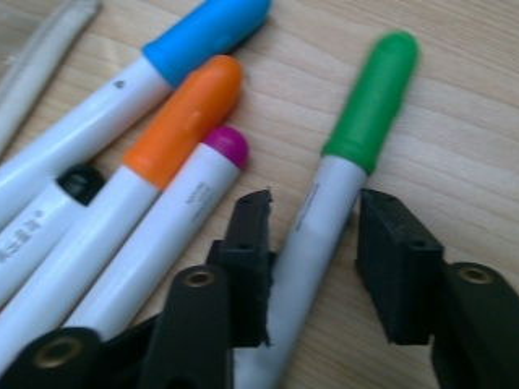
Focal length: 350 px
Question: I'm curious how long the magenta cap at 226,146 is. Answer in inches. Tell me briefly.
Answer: 0.5 inches end to end.

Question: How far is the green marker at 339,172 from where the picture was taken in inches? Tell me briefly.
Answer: Somewhere near 4.2 inches.

